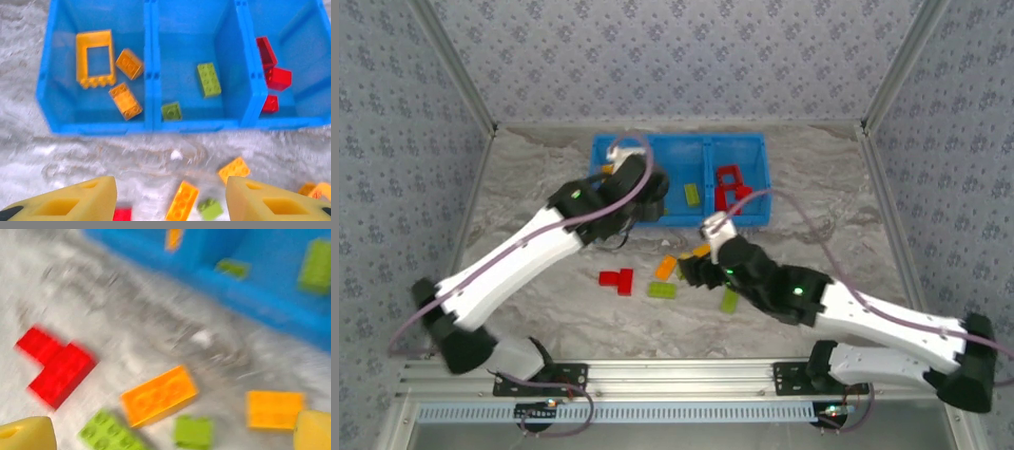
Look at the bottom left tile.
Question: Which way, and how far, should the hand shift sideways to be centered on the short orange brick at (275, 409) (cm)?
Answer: right: 9.0 cm

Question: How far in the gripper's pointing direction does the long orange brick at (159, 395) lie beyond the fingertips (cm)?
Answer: about 16.6 cm

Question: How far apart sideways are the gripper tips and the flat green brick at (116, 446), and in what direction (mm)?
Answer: left: 47 mm

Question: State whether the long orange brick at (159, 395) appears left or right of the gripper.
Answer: left

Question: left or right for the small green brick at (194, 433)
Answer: right

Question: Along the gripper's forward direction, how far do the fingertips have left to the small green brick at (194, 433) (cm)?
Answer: about 12.8 cm

